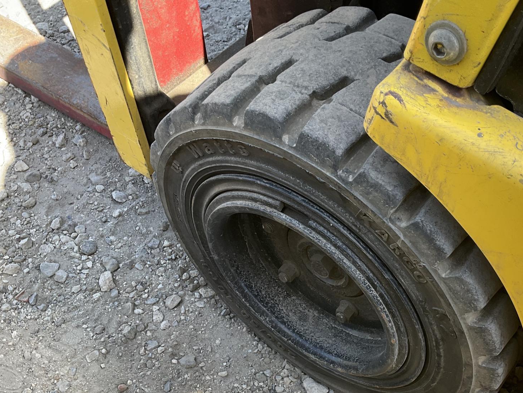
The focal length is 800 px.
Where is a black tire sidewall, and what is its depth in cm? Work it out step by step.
Pixel: (356, 218)
Endpoints: (176, 134), (470, 388)
Size in pixels = sqrt((470 - 176)^2 + (388 - 134)^2) = 389 px
Physical size: about 50.3 cm
Distance = focal length * physical size / size in pixels = 800 * 50.3 / 389 = 103.4 cm
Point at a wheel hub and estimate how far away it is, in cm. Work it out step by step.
Pixel: (308, 279)
Endpoints: (203, 182), (415, 376)
Size in pixels = sqrt((415 - 203)^2 + (376 - 182)^2) = 287 px
Physical size: about 43.6 cm
Distance = focal length * physical size / size in pixels = 800 * 43.6 / 287 = 121.5 cm
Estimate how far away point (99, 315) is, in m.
1.42
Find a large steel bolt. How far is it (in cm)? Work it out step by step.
Pixel: (445, 42)
Endpoints: (433, 22), (458, 62)
Size in pixels = sqrt((458 - 433)^2 + (62 - 22)^2) = 47 px
Physical size: about 4.6 cm
Distance = focal length * physical size / size in pixels = 800 * 4.6 / 47 = 78.3 cm
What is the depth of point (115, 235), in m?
1.53
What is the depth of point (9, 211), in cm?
157.2
